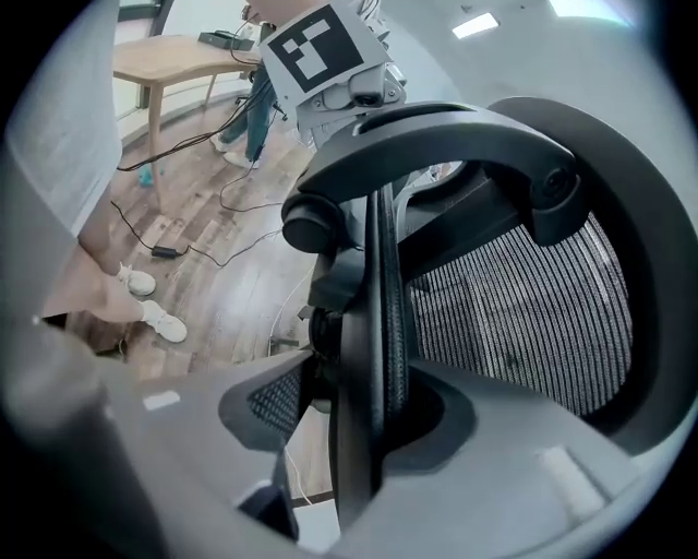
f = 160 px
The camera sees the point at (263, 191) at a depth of 118.9 cm.
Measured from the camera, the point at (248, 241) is 99.0 cm away.
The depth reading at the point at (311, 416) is 82.1 cm.
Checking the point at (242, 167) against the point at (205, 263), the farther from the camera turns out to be the point at (242, 167).
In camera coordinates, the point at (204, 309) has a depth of 70.0 cm.
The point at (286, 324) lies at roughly 98.1 cm from the camera.
